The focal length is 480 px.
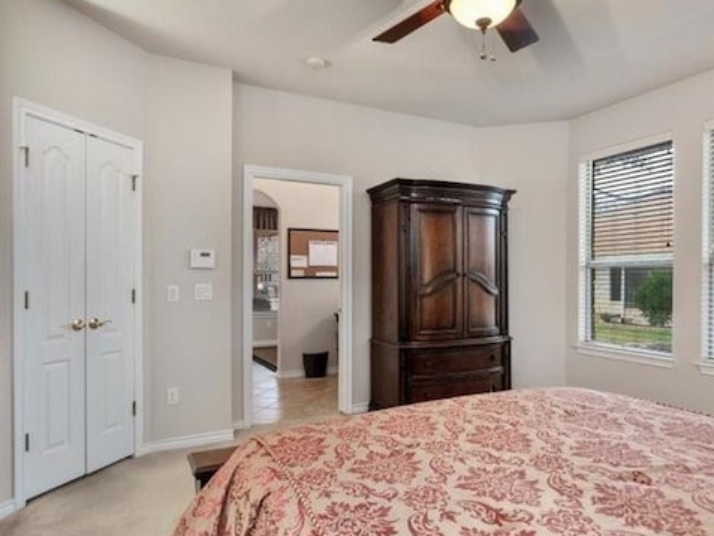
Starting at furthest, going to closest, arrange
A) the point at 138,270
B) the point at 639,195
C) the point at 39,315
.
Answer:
the point at 639,195 → the point at 138,270 → the point at 39,315

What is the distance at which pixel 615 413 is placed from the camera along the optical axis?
176 cm

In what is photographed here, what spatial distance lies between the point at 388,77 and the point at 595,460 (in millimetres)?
3213

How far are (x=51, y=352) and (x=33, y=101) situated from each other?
140cm

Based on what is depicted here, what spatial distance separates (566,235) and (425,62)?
222 cm

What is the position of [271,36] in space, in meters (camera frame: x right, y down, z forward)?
(-0.54, -1.47, 3.19)

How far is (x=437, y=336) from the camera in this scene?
3905 millimetres

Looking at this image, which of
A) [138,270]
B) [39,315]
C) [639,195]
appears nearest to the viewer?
[39,315]

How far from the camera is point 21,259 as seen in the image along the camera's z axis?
2.65 m

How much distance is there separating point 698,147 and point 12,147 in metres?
4.45

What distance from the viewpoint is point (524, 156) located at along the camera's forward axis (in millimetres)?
4751

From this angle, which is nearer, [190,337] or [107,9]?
[107,9]

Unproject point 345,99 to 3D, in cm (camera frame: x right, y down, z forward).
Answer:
(-9, -145, 426)

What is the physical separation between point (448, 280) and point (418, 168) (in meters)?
1.26

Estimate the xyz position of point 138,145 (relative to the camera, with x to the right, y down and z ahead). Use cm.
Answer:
(-149, -83, 341)

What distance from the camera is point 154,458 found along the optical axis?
3.24m

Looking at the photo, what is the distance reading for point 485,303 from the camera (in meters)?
4.14

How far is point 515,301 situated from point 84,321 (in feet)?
12.0

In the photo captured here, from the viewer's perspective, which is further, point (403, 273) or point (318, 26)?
point (403, 273)

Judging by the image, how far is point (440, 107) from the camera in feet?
14.3

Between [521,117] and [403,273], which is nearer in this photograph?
[403,273]

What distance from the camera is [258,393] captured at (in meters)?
5.26

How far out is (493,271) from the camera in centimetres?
421
